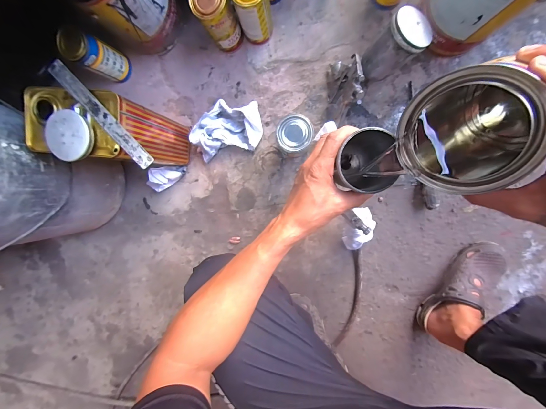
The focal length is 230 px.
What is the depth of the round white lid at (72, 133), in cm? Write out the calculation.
Edges: (75, 105), (75, 161)
Physical size ≈ 8.7 cm
Apparent size = 161 − 105 = 56 px
Depth = focal length × physical size ÷ apparent size = 230 × 8.7 ÷ 56 = 35.7 cm
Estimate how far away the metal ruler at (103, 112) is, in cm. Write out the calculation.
Edges: (51, 63), (149, 165)
Physical size ≈ 22.5 cm
Apparent size = √((149 − 51)² + (165 − 63)²) = 141 px
Depth = focal length × physical size ÷ apparent size = 230 × 22.5 ÷ 141 = 36.7 cm
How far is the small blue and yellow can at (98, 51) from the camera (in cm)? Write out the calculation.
Edges: (56, 36), (131, 73)
Physical size ≈ 19.8 cm
Apparent size = √((131 − 56)² + (73 − 36)²) = 84 px
Depth = focal length × physical size ÷ apparent size = 230 × 19.8 ÷ 84 = 54.2 cm
